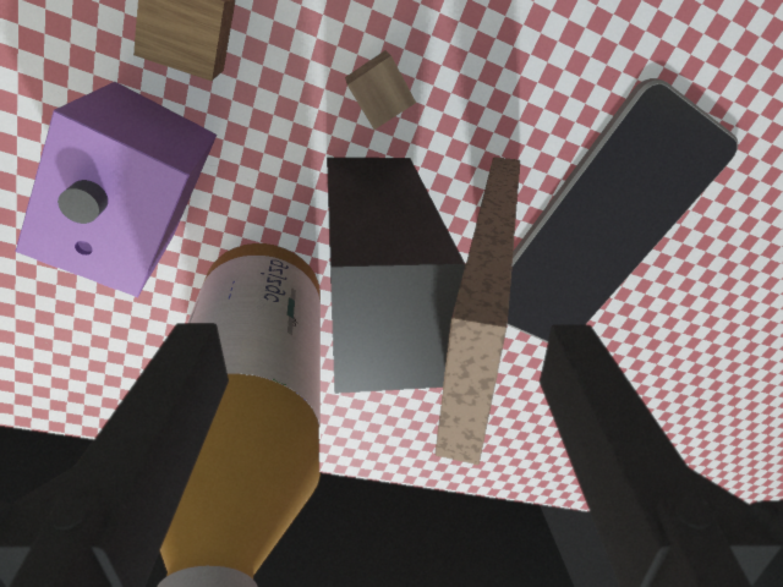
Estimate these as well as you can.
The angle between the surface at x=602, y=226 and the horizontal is 0°.
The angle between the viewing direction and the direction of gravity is 33°.
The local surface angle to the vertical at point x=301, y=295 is 0°.
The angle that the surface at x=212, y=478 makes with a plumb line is 30°.
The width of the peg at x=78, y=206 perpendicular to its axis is 14 millimetres.
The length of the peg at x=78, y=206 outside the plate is 10 millimetres.
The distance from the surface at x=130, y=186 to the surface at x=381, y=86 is 114 millimetres.
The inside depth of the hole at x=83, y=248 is 4 millimetres.
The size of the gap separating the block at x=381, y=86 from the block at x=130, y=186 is 70 millimetres.
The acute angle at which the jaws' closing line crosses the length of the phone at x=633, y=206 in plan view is 61°.
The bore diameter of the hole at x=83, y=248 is 7 millimetres.
